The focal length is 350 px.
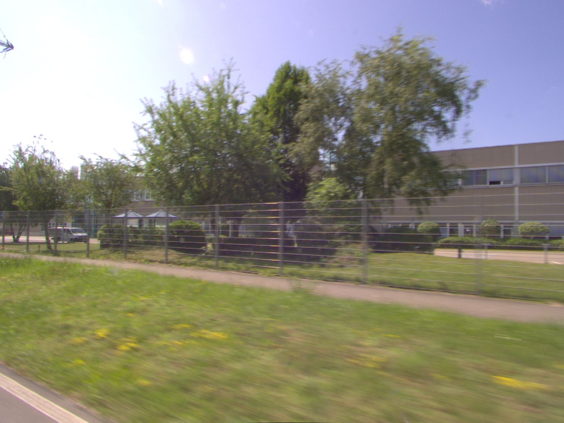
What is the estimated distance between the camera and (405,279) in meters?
8.72

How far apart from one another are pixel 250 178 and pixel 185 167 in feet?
8.43

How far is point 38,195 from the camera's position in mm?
19608

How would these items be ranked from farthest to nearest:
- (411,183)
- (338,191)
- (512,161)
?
(512,161) → (338,191) → (411,183)

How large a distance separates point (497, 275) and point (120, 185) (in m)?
16.3

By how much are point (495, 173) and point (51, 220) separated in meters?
38.0

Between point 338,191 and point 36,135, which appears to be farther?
point 36,135

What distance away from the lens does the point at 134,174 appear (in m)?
17.9

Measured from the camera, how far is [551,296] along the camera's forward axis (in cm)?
683

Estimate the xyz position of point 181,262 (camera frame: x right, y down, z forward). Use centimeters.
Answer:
(-358, 174, 1235)

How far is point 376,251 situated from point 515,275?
5687mm

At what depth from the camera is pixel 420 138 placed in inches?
476

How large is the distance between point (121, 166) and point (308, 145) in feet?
31.7

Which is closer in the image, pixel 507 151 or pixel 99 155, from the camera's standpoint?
pixel 99 155

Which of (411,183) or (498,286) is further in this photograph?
(411,183)

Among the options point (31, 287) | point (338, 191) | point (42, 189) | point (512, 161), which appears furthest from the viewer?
point (512, 161)

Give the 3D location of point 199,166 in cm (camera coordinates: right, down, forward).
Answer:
(-324, -171, 1376)

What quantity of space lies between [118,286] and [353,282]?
5558 millimetres

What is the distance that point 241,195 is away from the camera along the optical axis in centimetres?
1416

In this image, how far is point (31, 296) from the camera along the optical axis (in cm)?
676

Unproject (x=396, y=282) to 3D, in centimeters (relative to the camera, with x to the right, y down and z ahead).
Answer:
(277, 166, 832)

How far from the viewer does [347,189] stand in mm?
13597

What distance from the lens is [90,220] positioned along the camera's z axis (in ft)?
50.7
